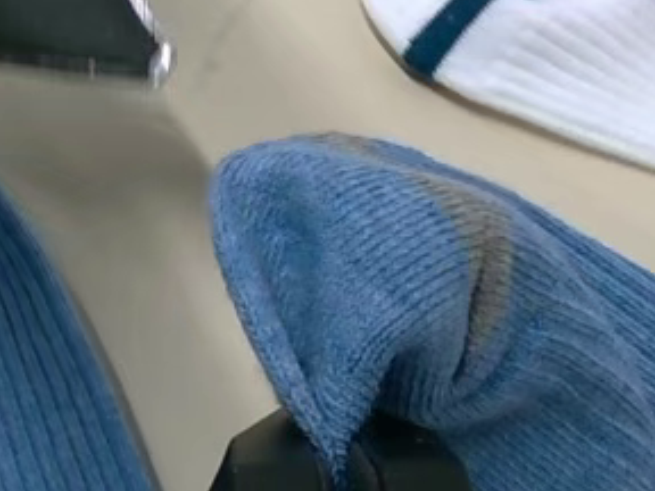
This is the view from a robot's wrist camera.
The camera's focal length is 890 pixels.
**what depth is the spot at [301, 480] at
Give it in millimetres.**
It's roughly 74 millimetres from the lens.

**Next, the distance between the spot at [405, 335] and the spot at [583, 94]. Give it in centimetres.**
Roughly 11.2 centimetres.

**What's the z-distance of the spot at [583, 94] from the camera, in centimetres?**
It's about 18.6 centimetres away.

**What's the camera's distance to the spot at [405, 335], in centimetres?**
9.0 centimetres, roughly.

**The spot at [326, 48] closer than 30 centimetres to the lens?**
yes

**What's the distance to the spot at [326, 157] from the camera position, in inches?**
That's 3.9 inches.

